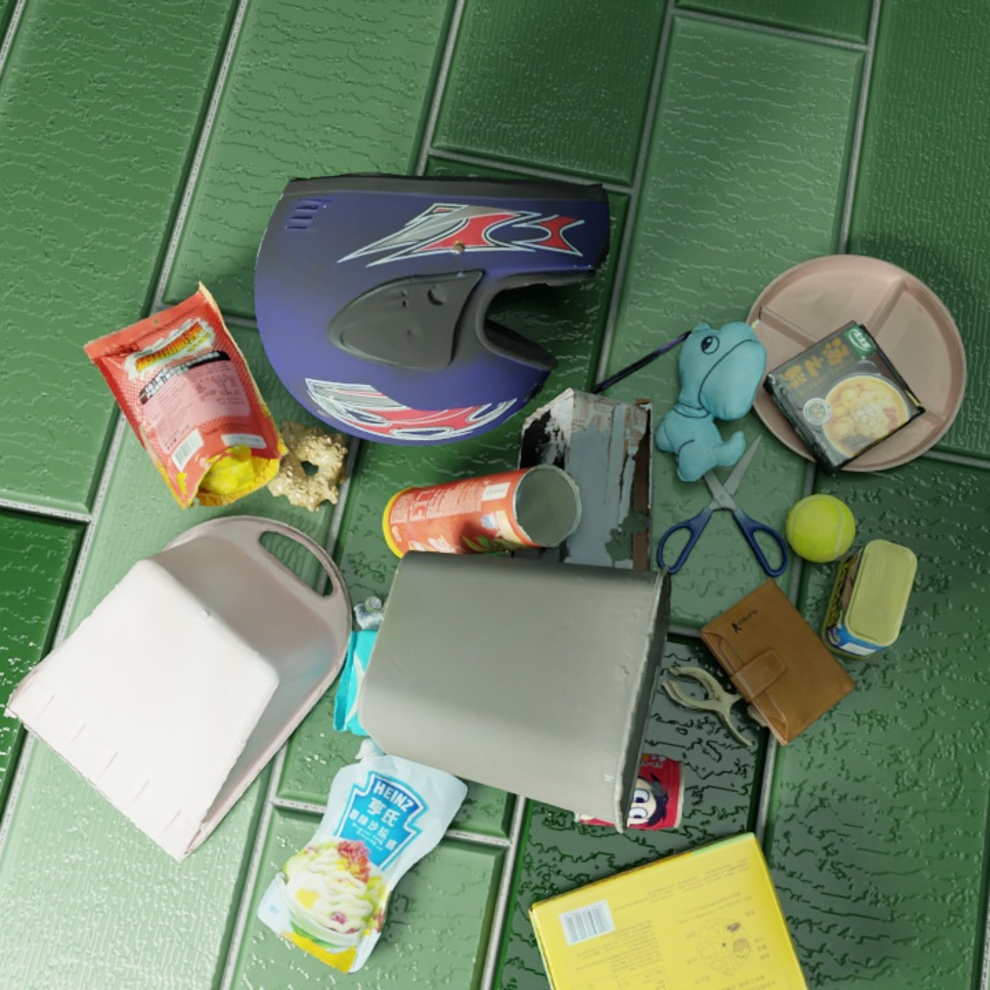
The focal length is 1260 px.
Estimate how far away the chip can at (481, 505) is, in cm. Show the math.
Opposite edges: (383, 519), (581, 504)
True size parallel to the image plane ≈ 17.4 cm
Size in the image = √((581 - 383)² + (519 - 504)²) = 199 px
Depth = focal length × true size / size in the image = 1260 × 17.4 / 199 = 110.2 cm
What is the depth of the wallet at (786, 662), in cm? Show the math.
Opposite edges: (730, 606), (820, 717)
True size parallel to the image plane ≈ 13.3 cm
Size in the image = √((820 - 730)² + (717 - 606)²) = 143 px
Depth = focal length × true size / size in the image = 1260 × 13.3 / 143 = 117.2 cm
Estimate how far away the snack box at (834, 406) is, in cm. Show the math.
Opposite edges: (810, 345), (877, 444)
True size parallel to the image plane ≈ 11.6 cm
Size in the image = √((877 - 810)² + (444 - 345)²) = 120 px
Depth = focal length × true size / size in the image = 1260 × 11.6 / 120 = 121.8 cm
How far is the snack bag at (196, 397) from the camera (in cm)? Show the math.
Opposite edges: (146, 318), (240, 498)
True size parallel to the image plane ≈ 18.8 cm
Size in the image = √((240 - 146)² + (498 - 318)²) = 203 px
Depth = focal length × true size / size in the image = 1260 × 18.8 / 203 = 116.7 cm
